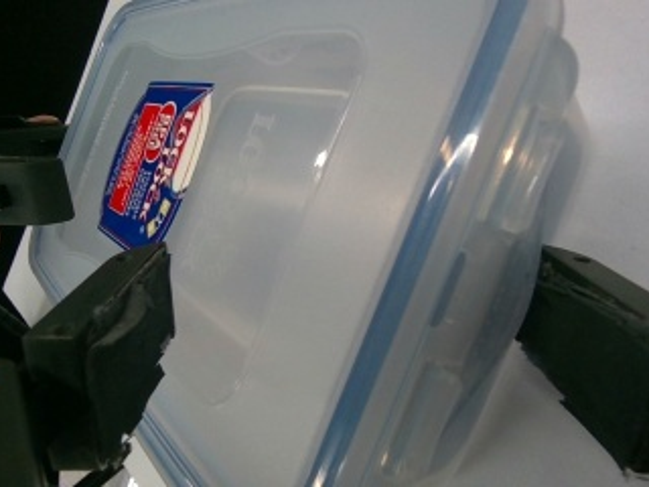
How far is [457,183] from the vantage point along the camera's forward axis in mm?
69

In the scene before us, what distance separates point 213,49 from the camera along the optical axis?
0.12m

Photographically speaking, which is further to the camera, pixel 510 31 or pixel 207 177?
pixel 207 177

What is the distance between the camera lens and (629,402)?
0.07 m

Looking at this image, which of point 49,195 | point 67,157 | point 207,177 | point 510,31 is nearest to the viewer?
point 510,31

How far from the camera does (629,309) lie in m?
0.07

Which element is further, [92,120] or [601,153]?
[92,120]

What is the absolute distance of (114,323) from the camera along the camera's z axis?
0.215 ft

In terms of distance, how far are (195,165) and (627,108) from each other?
0.11 metres

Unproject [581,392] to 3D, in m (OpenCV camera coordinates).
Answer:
(0.044, 0.025, 0.077)

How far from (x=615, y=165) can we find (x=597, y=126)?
0.01 m

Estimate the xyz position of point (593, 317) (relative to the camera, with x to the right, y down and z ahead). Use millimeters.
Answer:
(43, 12, 72)

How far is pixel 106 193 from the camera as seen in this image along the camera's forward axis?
14.9cm

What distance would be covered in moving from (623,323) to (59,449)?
84 millimetres

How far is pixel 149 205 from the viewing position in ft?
0.42

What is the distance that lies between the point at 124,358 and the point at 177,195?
61mm

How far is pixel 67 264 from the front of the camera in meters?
0.16
